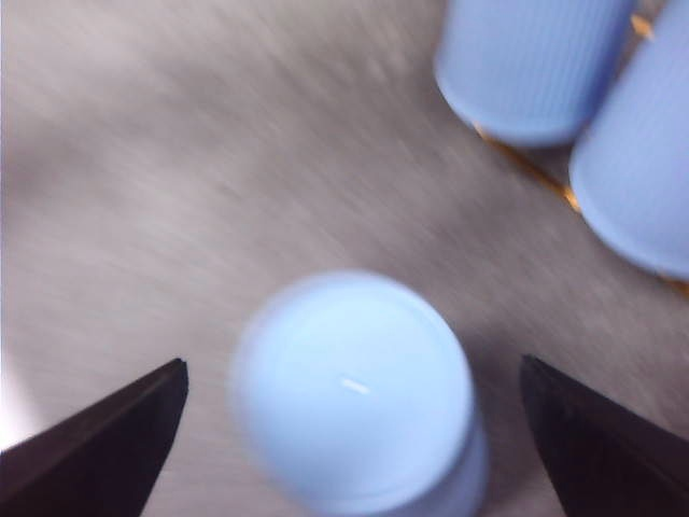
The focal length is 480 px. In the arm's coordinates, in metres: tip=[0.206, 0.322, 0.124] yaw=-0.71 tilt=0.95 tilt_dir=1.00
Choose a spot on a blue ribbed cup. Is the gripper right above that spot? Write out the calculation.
Blue ribbed cup: at (524, 69)
Spot straight below the gripper: (357, 373)
Error right in the image ≈ 0.065 m
Error up in the image ≈ 0.131 m
Image right, in the arm's axes = (cos(yaw), sin(yaw)) = (cos(-0.71), sin(-0.71)) = (0.758, -0.652)
Image up, in the arm's axes = (-sin(yaw), cos(yaw)) = (0.652, 0.758)
Move = error right * image right + error up * image up = 0.065 * (0.758, -0.652) + 0.131 * (0.652, 0.758) = (0.135, 0.057) m
Target = tip + move = (0.206, 0.322) + (0.135, 0.057) = (0.341, 0.379) m
Distance to move = sqrt(0.135^2 + 0.057^2) = 0.147 m
Lined up (within 0.02 m)? 0.147 >= 0.02, so no
